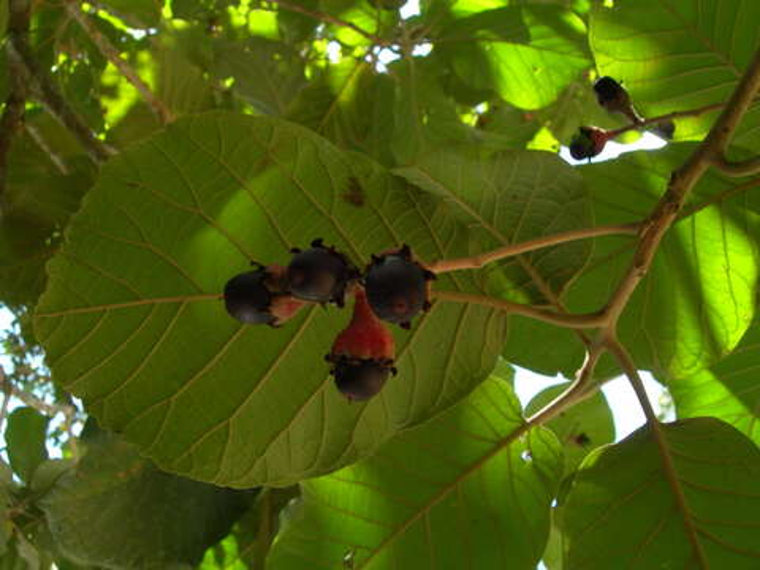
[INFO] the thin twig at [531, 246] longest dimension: 5 centimeters
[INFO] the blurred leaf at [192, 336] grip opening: 10 centimeters
